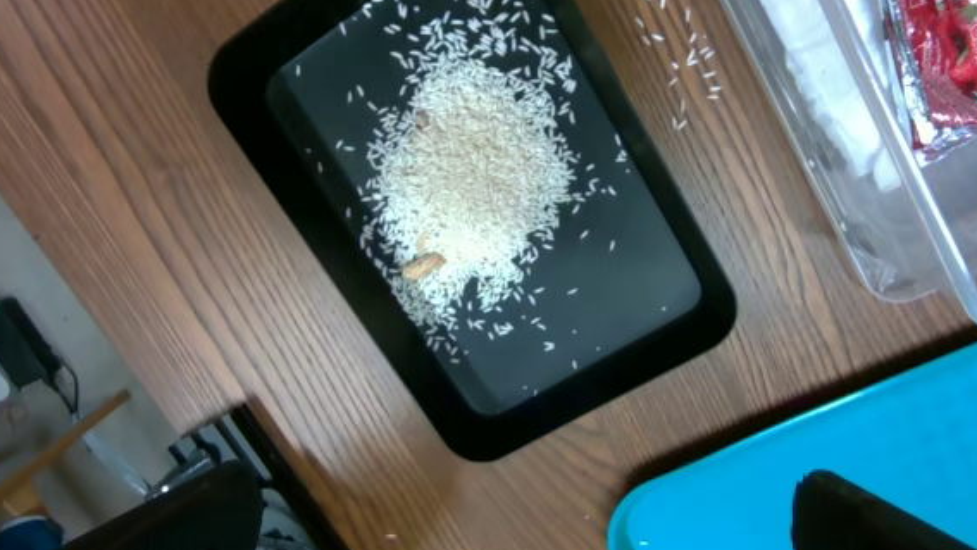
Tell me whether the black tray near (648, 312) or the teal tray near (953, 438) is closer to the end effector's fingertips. the black tray
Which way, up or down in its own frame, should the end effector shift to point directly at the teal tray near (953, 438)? down
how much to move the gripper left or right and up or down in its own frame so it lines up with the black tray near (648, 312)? right by 7.3 cm and down by 8.9 cm
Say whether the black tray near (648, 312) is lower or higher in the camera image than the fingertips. higher
